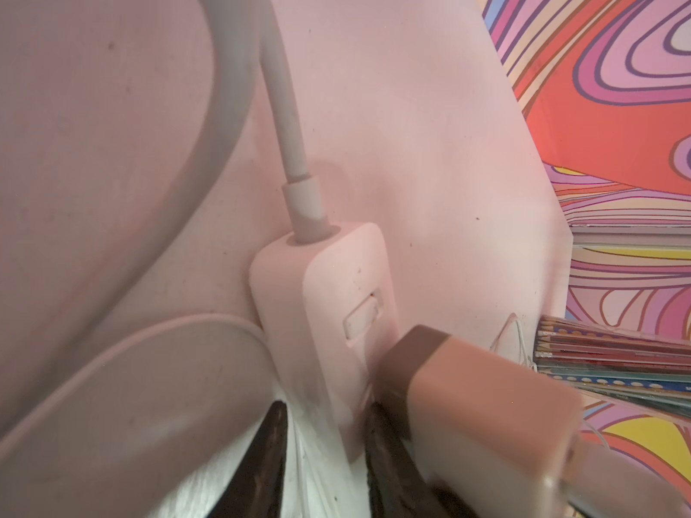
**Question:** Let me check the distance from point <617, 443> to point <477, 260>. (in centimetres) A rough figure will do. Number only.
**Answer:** 58

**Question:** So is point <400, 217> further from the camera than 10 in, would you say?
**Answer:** no

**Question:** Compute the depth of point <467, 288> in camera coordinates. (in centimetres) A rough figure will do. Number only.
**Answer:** 23

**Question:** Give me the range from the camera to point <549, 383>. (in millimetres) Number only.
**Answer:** 82

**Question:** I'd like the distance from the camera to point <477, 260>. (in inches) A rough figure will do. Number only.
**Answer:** 9

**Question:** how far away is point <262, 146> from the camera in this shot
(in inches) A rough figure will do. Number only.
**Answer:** 4

